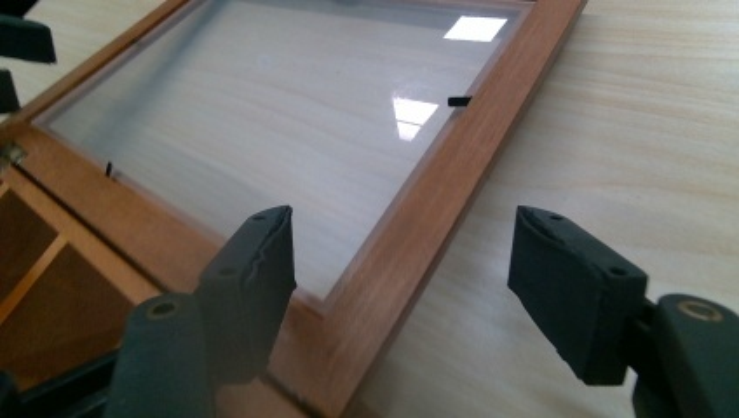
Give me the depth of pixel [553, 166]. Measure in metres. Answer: About 0.15 metres from the camera.
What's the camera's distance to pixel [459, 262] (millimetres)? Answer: Looks like 145 millimetres.
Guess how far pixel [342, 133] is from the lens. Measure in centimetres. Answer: It's 19 centimetres away.
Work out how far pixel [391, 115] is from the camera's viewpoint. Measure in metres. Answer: It's about 0.18 metres away.
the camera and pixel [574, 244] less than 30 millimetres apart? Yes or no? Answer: No.
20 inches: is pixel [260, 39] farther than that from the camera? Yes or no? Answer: No.
